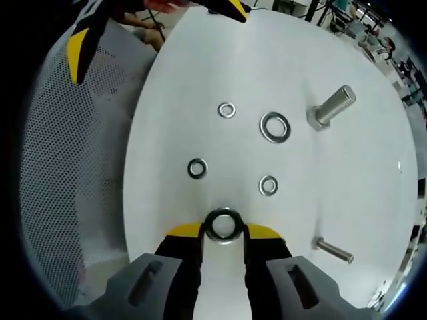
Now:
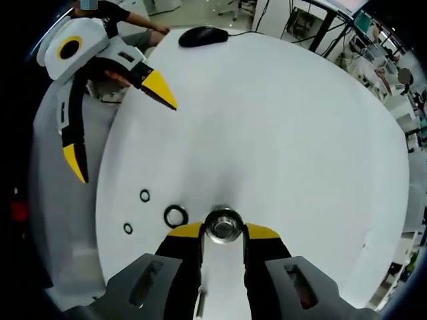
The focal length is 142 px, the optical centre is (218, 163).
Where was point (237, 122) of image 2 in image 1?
[292, 55]
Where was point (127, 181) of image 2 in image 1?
[195, 100]
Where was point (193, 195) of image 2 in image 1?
[287, 102]
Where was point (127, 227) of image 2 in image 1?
[200, 164]
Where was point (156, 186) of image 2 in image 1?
[243, 97]
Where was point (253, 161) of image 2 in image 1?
[316, 80]
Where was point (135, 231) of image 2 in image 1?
[217, 167]
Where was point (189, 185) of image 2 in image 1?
[280, 93]
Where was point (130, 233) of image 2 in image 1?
[207, 174]
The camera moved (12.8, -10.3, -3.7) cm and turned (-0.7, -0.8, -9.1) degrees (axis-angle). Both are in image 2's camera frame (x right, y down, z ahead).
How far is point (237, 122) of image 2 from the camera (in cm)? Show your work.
Match in image 1: (292, 55)
Lens distortion: too large to triangulate
Estimated depth ~ 19.6 cm
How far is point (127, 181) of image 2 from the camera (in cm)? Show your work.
Match in image 1: (195, 100)
Lens distortion: too large to triangulate
Estimated depth ~ 18.4 cm
